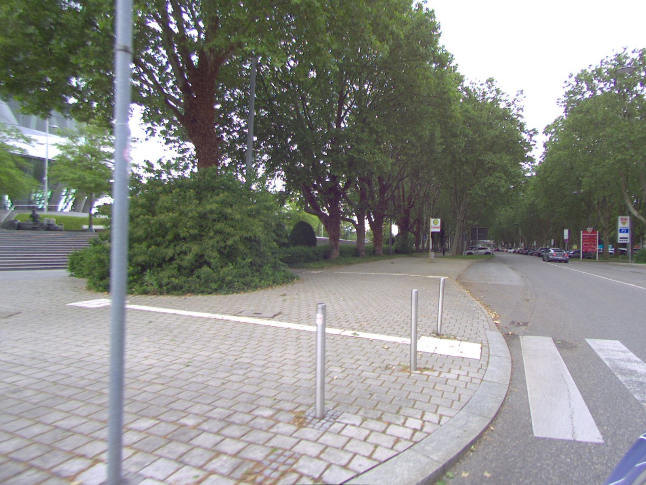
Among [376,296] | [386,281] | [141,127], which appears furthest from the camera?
[386,281]

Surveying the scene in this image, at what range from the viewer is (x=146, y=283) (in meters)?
10.0

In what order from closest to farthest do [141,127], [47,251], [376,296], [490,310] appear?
1. [141,127]
2. [490,310]
3. [376,296]
4. [47,251]

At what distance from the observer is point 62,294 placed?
9.62m

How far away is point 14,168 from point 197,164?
82.5 ft

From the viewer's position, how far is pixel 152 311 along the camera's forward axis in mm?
7876

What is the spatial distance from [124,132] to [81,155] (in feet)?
122

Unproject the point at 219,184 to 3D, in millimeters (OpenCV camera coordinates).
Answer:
(-3190, -1725, 12361)

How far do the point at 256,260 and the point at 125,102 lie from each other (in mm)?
10263

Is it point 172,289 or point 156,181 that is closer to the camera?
point 172,289

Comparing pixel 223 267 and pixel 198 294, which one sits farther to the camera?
pixel 223 267

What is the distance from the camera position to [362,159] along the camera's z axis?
72.1ft

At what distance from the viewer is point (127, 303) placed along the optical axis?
28.5 feet

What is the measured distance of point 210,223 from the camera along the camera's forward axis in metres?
11.4

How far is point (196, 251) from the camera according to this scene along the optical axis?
10611 millimetres

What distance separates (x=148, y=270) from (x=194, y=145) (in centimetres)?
570

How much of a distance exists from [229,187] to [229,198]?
0.62 meters

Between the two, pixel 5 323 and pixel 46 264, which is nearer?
pixel 5 323

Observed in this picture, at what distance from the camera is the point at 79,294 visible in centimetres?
992

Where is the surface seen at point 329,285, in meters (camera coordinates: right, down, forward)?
(0.20, 1.28, 12.51)

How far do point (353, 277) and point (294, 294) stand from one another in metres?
5.43

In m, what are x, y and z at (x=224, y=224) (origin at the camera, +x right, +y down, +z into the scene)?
(-2.76, -0.47, 11.30)

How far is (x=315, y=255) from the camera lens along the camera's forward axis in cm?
2556
